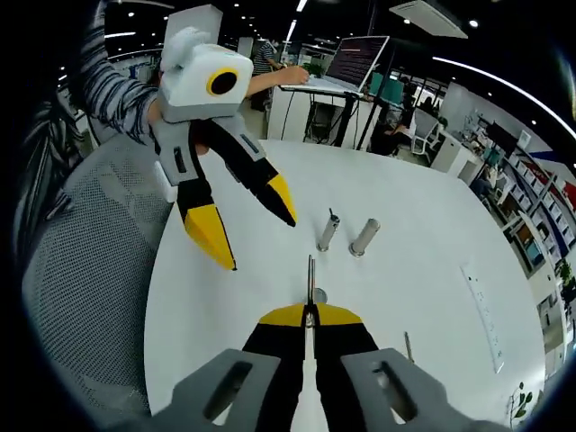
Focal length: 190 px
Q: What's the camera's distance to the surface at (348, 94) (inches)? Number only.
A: 18.3
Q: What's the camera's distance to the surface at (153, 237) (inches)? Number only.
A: 9.6
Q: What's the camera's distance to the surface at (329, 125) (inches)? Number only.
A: 91.5
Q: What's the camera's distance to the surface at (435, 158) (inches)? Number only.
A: 105.4
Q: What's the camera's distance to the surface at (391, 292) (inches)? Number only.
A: 9.6
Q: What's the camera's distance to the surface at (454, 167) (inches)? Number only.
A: 93.6
